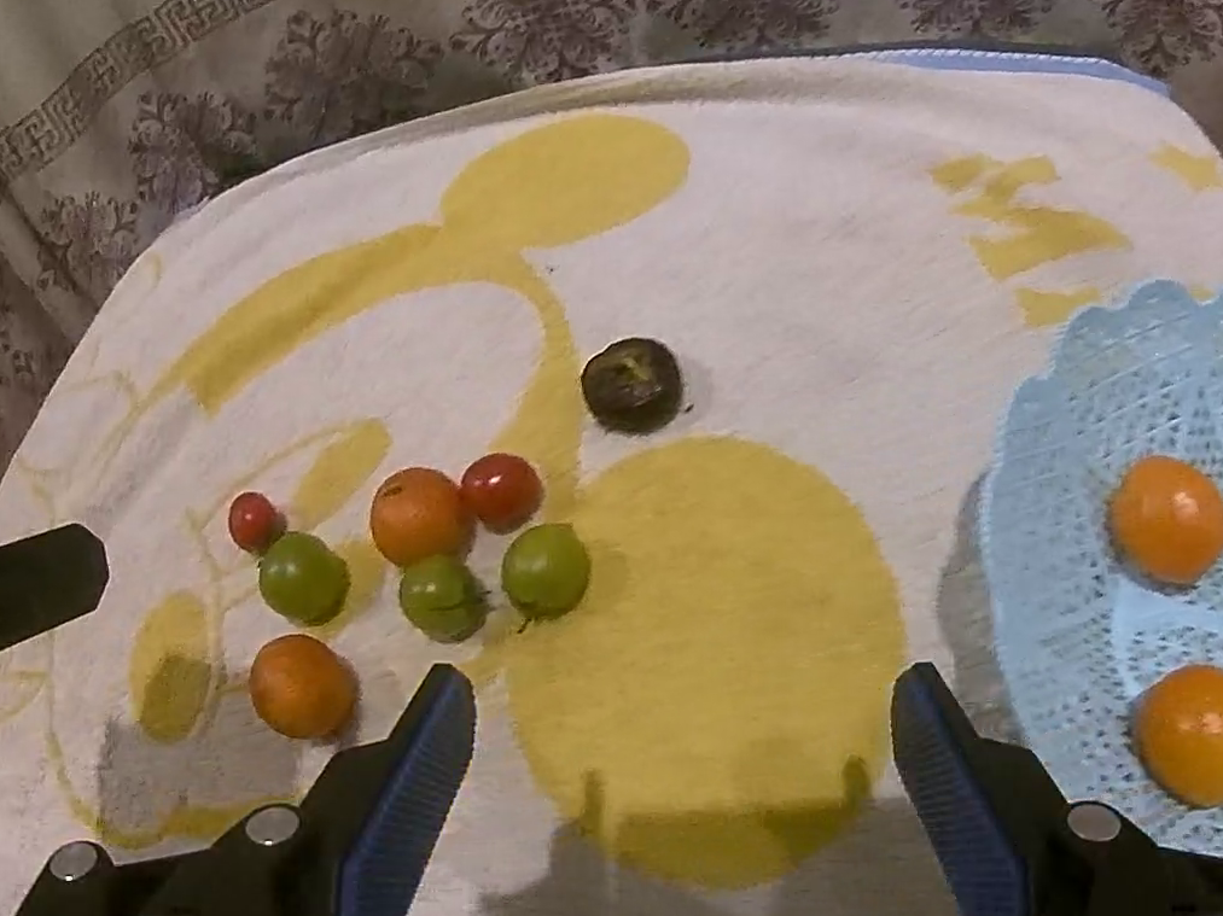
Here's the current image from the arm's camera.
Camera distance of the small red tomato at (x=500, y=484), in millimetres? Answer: Roughly 262 millimetres.
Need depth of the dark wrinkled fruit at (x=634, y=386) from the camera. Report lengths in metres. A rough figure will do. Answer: The dark wrinkled fruit at (x=634, y=386) sits about 0.27 metres away.
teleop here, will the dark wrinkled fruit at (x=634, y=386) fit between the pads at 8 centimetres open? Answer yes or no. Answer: yes
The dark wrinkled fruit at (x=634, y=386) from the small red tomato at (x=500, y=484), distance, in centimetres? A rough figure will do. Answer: Around 6 centimetres.
